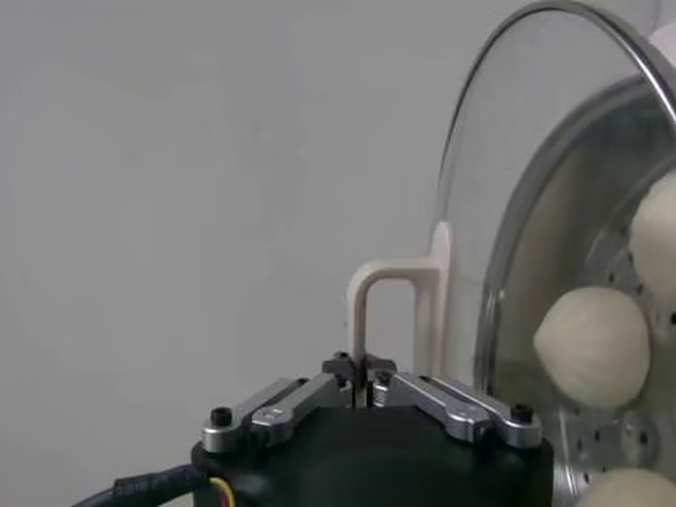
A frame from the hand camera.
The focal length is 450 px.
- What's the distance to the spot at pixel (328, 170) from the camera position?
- 0.543 m
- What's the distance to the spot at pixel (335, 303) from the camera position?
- 0.563 m
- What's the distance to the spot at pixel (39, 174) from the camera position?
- 0.551 m
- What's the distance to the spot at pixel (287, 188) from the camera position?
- 0.545 m
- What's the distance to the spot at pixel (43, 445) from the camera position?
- 0.594 m
